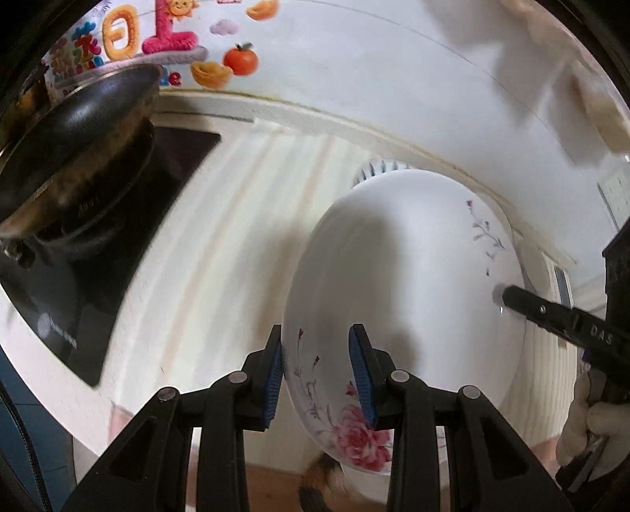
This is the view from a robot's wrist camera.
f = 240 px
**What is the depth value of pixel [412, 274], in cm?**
Estimated at 14.6 cm.

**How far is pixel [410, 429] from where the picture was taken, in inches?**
Depth: 2.0 in.

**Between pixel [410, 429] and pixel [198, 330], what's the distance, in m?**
They're about 0.219 m apart.

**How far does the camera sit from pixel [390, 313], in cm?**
Depth: 14.1 cm.

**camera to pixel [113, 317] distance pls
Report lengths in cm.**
Depth: 19.1 cm.

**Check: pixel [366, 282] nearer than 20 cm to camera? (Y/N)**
Y

